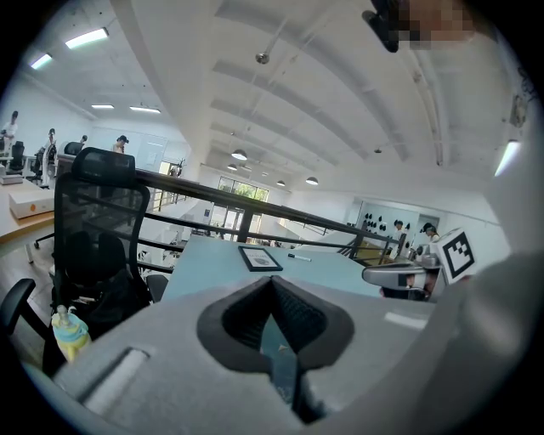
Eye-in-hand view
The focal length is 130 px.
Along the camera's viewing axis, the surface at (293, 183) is 665 cm out.
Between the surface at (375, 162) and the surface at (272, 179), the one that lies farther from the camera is the surface at (272, 179).
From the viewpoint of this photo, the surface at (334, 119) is 282 cm away.
